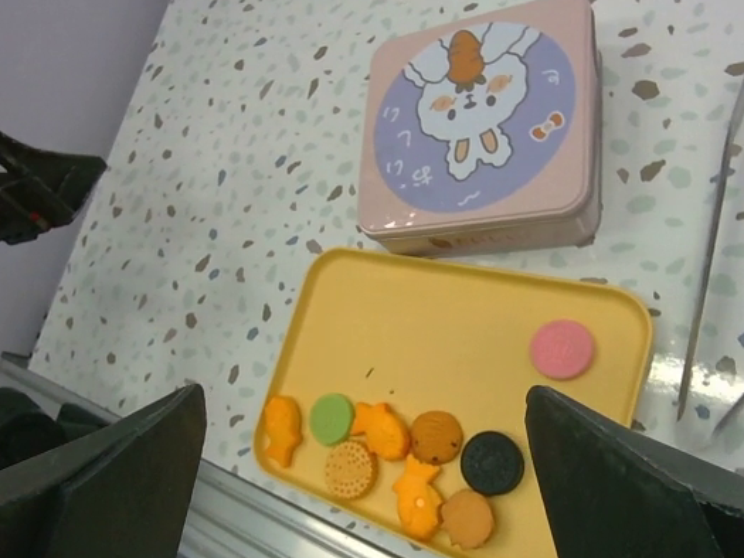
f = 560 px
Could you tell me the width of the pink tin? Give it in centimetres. approximately 18.6 cm
